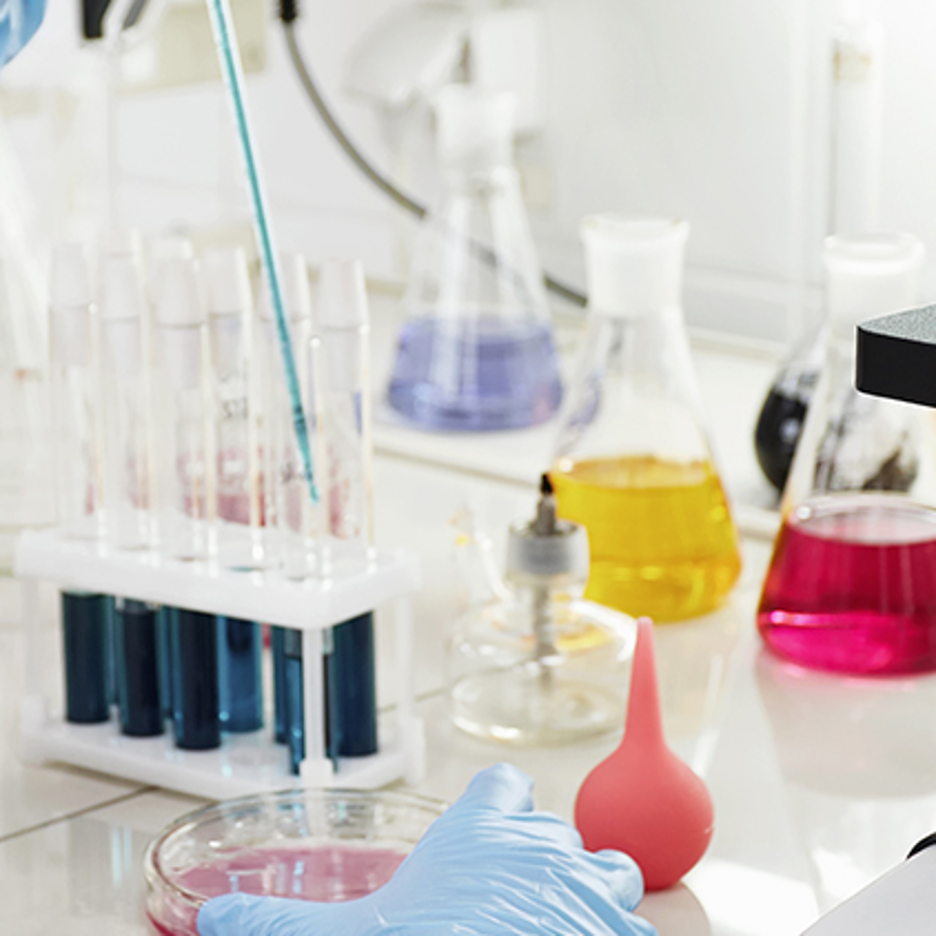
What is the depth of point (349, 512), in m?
1.389
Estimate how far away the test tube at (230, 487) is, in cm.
143.4
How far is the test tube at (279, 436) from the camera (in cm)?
140.0
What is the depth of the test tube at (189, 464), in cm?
141.6
